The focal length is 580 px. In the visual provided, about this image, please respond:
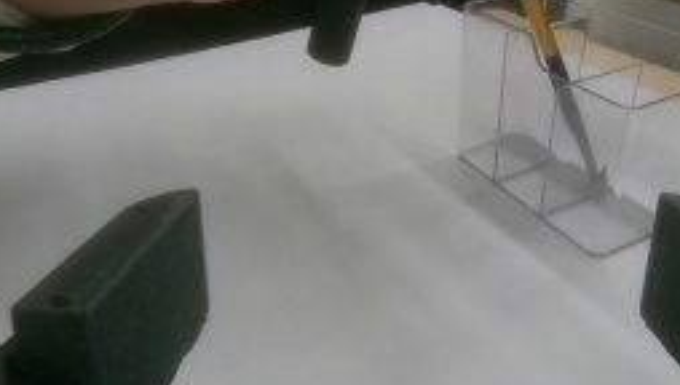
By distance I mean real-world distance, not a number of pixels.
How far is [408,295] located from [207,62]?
0.35 metres

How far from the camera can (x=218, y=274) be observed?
0.30 metres

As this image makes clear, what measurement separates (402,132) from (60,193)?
229 millimetres

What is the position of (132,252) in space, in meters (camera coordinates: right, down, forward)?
(-0.026, 0.008, 0.076)

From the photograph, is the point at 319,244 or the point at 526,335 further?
the point at 319,244

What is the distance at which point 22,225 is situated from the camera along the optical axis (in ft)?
1.14

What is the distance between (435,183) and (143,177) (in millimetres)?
188

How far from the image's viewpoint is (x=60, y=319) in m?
0.06

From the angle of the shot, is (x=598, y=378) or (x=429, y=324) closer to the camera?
(x=598, y=378)

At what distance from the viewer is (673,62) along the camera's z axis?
0.914 ft

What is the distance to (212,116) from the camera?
17.84 inches

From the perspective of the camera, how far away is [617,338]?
9.86 inches

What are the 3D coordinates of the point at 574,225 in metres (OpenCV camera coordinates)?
(0.123, 0.018, 0.300)

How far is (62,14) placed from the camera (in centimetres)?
27.7

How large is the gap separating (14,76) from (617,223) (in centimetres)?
101.8

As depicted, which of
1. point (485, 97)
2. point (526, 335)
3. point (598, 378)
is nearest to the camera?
point (598, 378)

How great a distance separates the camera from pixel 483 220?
0.33 m
